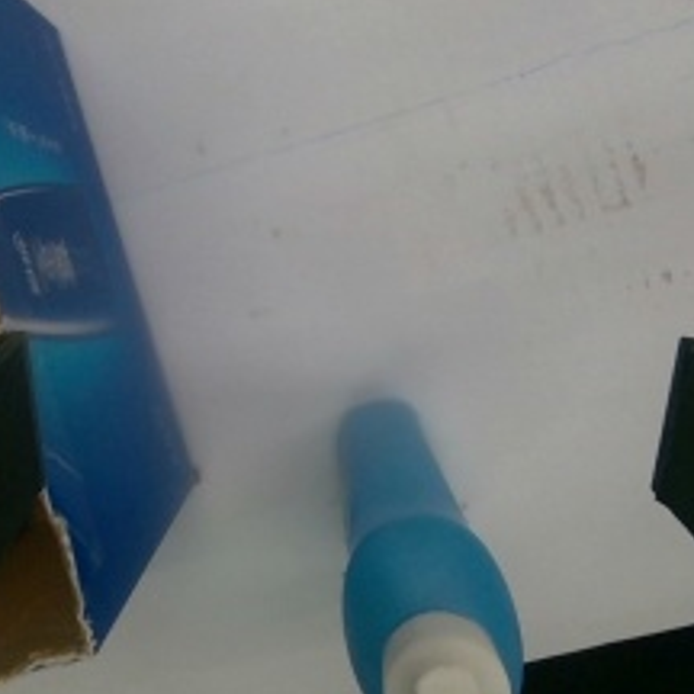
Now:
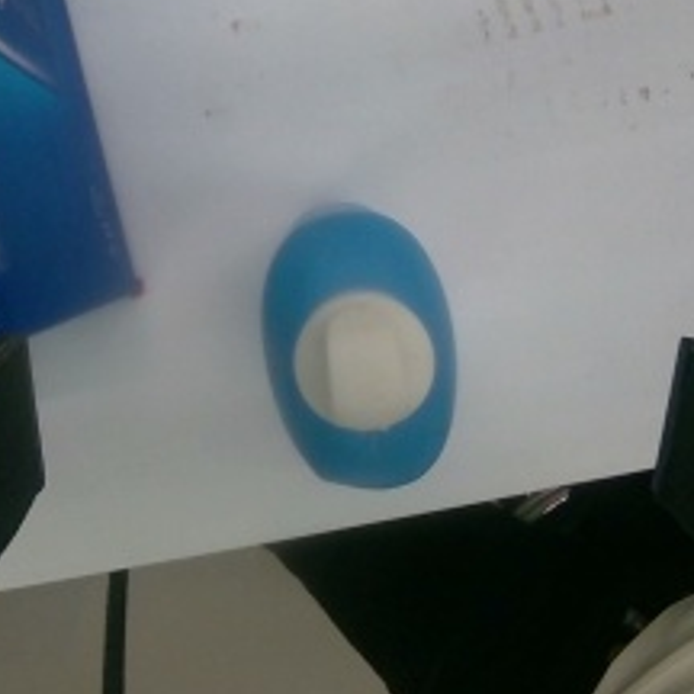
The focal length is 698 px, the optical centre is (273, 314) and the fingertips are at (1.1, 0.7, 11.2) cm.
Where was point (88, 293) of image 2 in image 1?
[161, 515]
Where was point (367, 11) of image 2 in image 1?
[399, 214]
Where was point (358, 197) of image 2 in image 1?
[399, 391]
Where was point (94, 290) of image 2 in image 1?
[165, 509]
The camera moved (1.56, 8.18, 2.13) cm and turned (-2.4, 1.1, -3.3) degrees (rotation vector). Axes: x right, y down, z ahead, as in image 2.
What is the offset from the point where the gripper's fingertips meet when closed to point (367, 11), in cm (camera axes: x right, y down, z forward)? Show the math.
In image 1: (399, 214)
Lens distortion: small
Without the rotation = (399, 214) rotated by (2.4, -1.1, 3.3) degrees = (392, 191)
Parallax in y = 191 − 11 = 180 px
Pixels from centre = 191 − 314 = -123 px
Depth = (focal length × move down − pixels from centre × move ahead) / parallax = (698 × 8.18 − (-123) × 2.13) / 180 = (5709.64 − (-261.99)) / 180 = 5971.63 / 180 = 33.2 cm
Right of the camera = (x − centre x) × depth / focal length = (367 − 273) × 33.2 / 698 = 4.5 cm
Down from the camera = (y − centre y) × depth / focal length = (11 − 314) × 33.2 / 698 = -14.4 cm
Offset = (right, down, depth) − fingertips = (4.5, -14.4, 33.2) − (1.1, 0.7, 11.2) = (3.4, -15.1, 22.0) cm
Between the fingers? no
